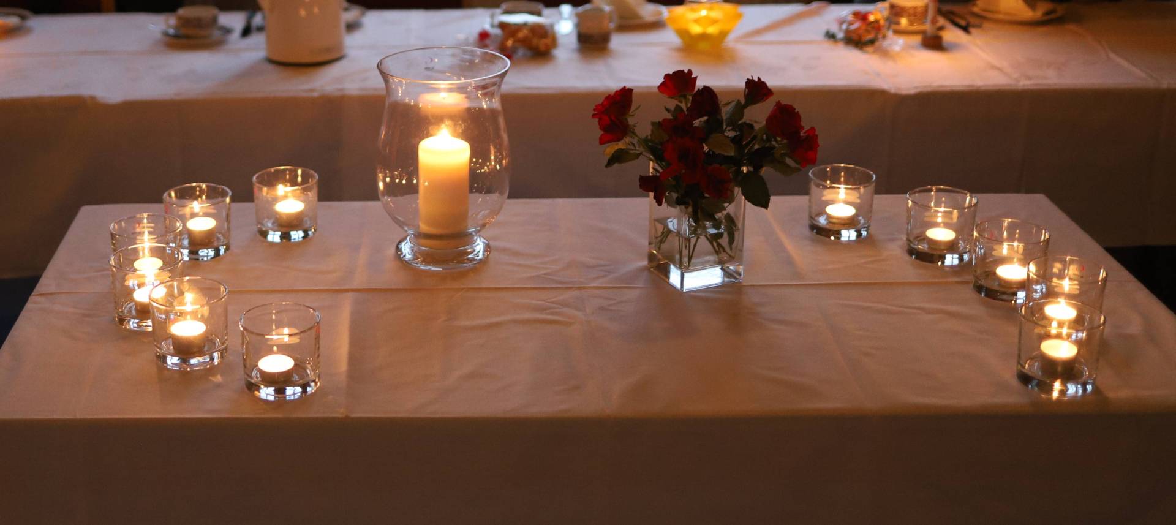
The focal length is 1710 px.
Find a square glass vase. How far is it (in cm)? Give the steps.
Pixel: (697, 242)
Endpoints: (649, 247), (742, 239)
Apparent span = √((742 − 649)² + (247 − 239)²) = 93 px
True span ≈ 11.0 cm
Depth = focal length × true span ÷ apparent span = 1710 × 11.0 ÷ 93 = 202.3 cm
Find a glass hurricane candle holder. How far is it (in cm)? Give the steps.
Pixel: (442, 153)
Endpoints: (442, 269), (444, 47)
Apparent span = √((444 − 442)² + (269 − 47)²) = 222 px
True span ≈ 26.5 cm
Depth = focal length × true span ÷ apparent span = 1710 × 26.5 ÷ 222 = 204.1 cm
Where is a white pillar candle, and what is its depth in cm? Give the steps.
Pixel: (443, 184)
Endpoints: (430, 246), (443, 128)
Apparent span = √((443 − 430)² + (246 − 128)²) = 119 px
True span ≈ 14.1 cm
Depth = focal length × true span ÷ apparent span = 1710 × 14.1 ÷ 119 = 202.6 cm
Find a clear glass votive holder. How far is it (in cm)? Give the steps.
Pixel: (280, 351)
Endpoints: (279, 302), (281, 399)
Apparent span = √((281 − 279)² + (399 − 302)²) = 97 px
True span ≈ 10.1 cm
Depth = focal length × true span ÷ apparent span = 1710 × 10.1 ÷ 97 = 178.1 cm
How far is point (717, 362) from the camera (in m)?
1.851
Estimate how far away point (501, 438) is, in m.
1.750
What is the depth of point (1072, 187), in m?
2.845
